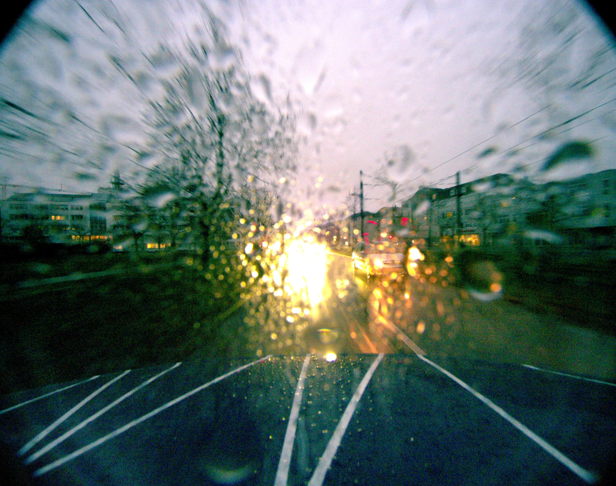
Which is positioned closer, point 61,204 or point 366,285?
point 366,285

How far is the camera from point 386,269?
948 cm

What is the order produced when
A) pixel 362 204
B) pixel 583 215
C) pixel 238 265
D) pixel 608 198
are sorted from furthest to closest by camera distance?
pixel 583 215, pixel 608 198, pixel 362 204, pixel 238 265

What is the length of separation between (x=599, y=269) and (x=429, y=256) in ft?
35.1

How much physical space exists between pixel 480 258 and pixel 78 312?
2301 centimetres

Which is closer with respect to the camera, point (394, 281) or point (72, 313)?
point (72, 313)

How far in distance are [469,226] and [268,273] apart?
207ft

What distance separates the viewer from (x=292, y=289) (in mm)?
8105

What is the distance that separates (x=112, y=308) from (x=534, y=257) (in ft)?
77.0

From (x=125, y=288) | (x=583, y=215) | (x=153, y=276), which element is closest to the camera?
(x=125, y=288)

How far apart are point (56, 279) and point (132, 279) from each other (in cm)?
480

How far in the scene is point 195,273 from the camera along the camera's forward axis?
11837 millimetres

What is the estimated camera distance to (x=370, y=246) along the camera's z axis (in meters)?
9.66

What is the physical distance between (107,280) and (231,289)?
7.16 m

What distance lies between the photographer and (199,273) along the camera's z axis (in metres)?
11.8

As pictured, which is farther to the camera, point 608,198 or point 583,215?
point 583,215

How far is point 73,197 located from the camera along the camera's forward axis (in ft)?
256

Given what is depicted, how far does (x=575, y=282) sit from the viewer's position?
722 cm

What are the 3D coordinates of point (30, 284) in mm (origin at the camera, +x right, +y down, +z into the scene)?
(-12436, 1755, 9644)

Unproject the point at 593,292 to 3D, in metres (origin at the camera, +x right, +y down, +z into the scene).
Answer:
(7.79, 1.30, 5.94)

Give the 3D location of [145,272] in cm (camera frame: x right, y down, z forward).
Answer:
(-992, 165, 1307)

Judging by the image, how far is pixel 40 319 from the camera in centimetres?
496

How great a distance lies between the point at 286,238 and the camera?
46.3 m
